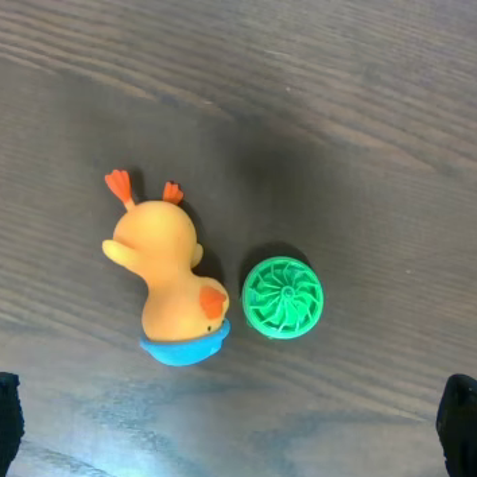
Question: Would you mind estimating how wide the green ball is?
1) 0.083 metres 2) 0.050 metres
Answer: 2

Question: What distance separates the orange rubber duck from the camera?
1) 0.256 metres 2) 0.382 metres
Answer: 1

